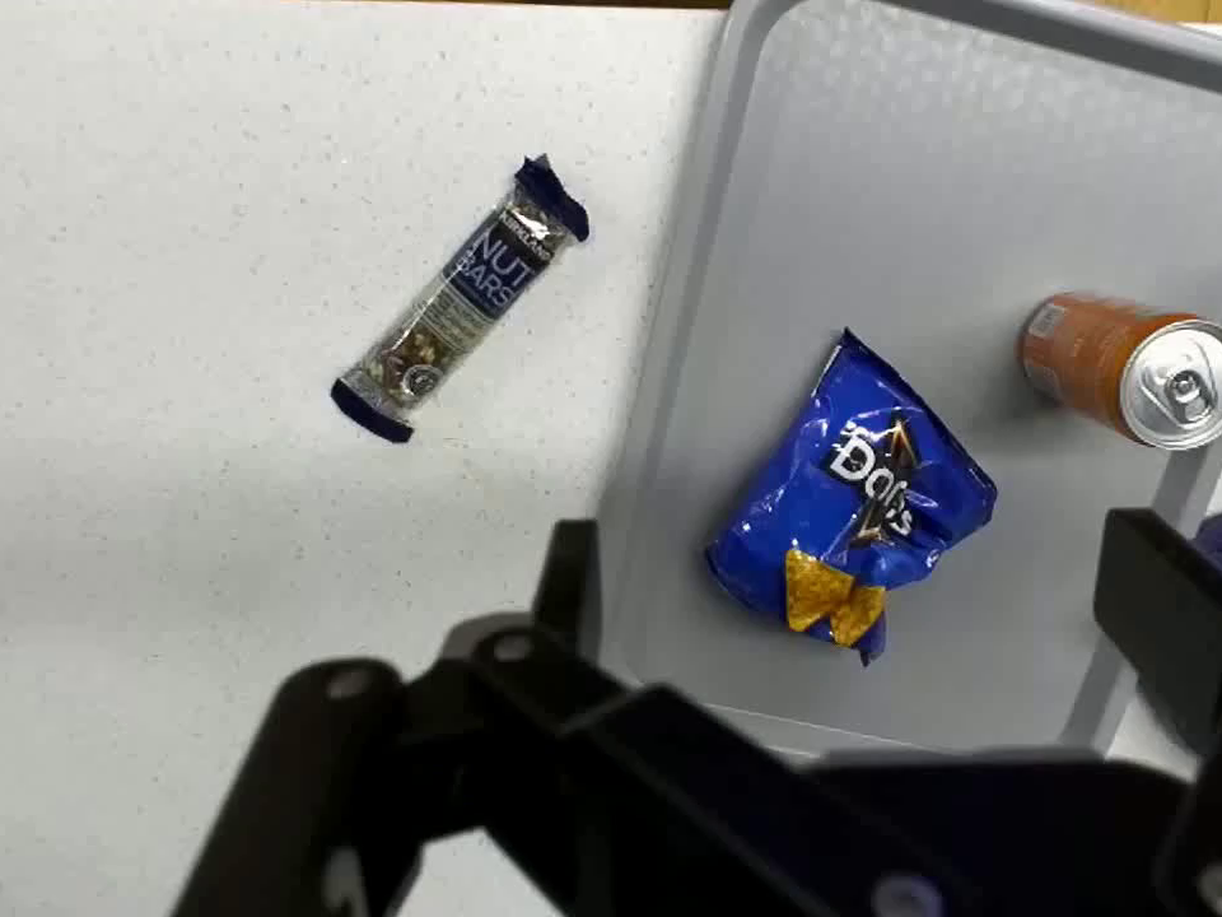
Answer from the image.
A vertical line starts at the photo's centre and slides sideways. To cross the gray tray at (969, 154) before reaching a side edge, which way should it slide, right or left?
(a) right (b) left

(a)

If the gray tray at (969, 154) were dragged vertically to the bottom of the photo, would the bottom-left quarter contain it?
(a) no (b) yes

(a)

